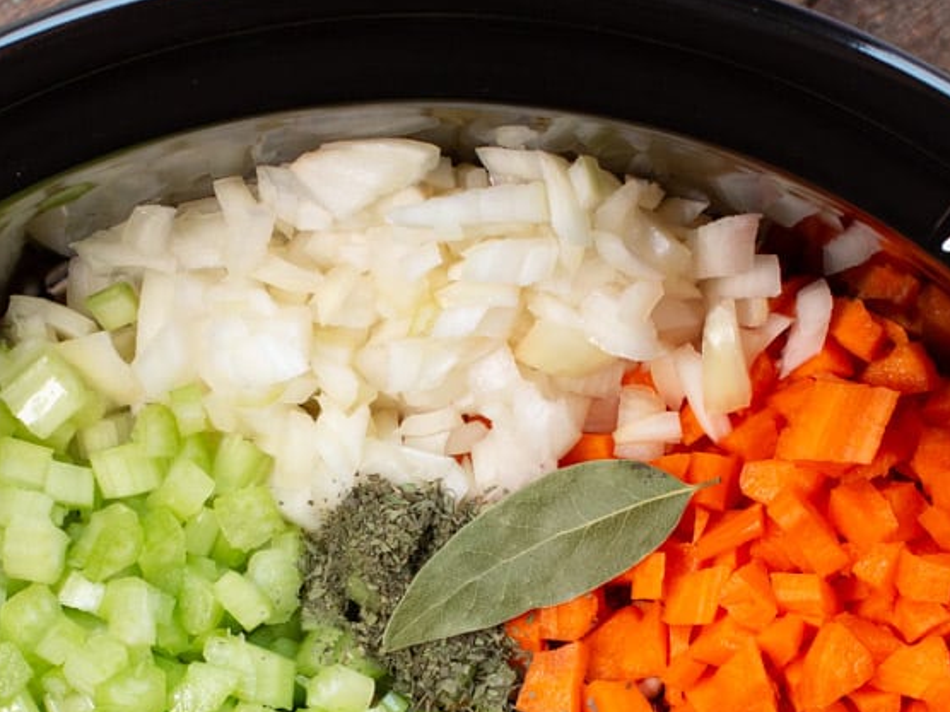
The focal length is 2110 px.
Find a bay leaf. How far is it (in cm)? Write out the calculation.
Pixel: (539, 548)
Opposite edges: (381, 634), (680, 480)
Apparent size = sqrt((680 - 381)^2 + (634 - 480)^2) = 336 px
Actual size ≈ 6.4 cm
Distance = focal length * actual size / apparent size = 2110 * 6.4 / 336 = 40.2 cm
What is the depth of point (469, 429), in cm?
41.5
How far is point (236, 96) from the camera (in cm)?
34.8
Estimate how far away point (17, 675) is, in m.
0.400
